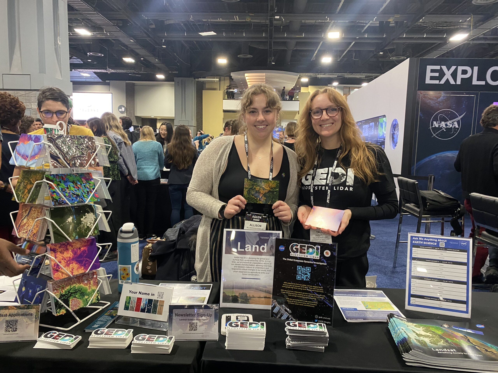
[request] In terms of distance to the camera, which is greater: the postcard with forest image located at column 261, row 191 or the black backpack located at column 438, row 201?
[reply] The black backpack.
[request] Before I pick it up, is the blue water bottle located at column 127, row 255 wider than 0.6 ft?
[reply] No.
[request] the depth at the blue water bottle located at column 127, row 255? (in feet) No need to be exact.
[reply] 5 ft.
[request] Can you estimate how far the postcard with forest image located at column 261, row 191 is from the black lanyard located at column 330, row 178? (in feet) No need to be exact.
[reply] 1 ft.
